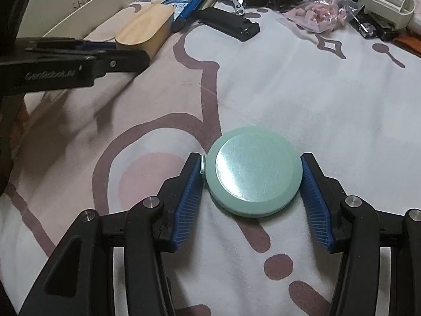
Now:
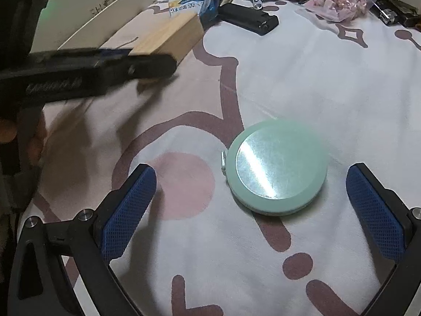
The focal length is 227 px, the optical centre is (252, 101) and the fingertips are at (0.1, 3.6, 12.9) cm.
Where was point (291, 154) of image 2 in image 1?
[268, 160]
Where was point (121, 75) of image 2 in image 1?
[104, 68]
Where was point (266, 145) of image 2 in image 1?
[244, 150]
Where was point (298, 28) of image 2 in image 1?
[279, 36]
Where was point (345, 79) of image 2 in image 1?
[322, 89]
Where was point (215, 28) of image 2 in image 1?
[196, 31]
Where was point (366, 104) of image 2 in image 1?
[341, 113]
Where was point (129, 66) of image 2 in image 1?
[111, 60]
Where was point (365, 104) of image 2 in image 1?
[340, 113]
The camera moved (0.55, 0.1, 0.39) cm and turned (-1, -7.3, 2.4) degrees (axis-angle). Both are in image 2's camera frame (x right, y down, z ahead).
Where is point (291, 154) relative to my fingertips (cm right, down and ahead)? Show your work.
Same point in image 1: (268, 160)
Lens distortion: too large to triangulate
Depth ≈ 10.5 cm
Right of the camera = (x - centre x) · depth / focal length = (291 - 252) · 10.5 / 227 = 1.8 cm
Down from the camera = (y - centre y) · depth / focal length = (154 - 101) · 10.5 / 227 = 2.5 cm
Offset = (right, down, depth) - fingertips = (1.8, 2.5, 10.5) - (0.1, 3.6, 12.9) = (1.7, -1.1, -2.4) cm
Between the fingers? maybe
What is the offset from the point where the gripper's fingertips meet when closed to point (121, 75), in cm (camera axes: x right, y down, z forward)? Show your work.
Same point in image 1: (104, 68)
Lens distortion: too large to triangulate
Depth ≈ 12.4 cm
Right of the camera ≈ -8.2 cm
Down from the camera ≈ -1.6 cm
Offset = (right, down, depth) - fingertips = (-8.2, -1.6, 12.4) - (0.1, 3.6, 12.9) = (-8.3, -5.2, -0.5) cm
Between the fingers? no
